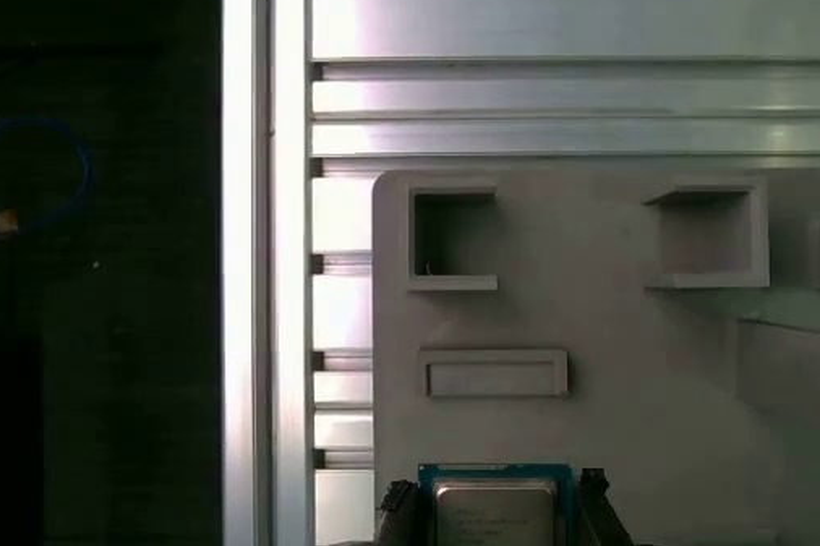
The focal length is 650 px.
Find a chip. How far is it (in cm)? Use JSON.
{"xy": [499, 516], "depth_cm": 15.2}
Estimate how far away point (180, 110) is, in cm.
112.0
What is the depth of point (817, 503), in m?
0.256
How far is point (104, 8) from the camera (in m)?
1.127
